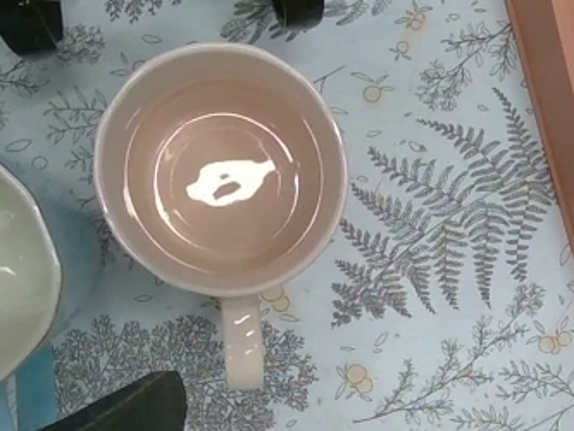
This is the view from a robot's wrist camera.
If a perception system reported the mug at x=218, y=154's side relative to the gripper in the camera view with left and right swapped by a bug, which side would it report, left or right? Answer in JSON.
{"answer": "right"}

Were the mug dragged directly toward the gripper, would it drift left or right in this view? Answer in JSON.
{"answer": "right"}

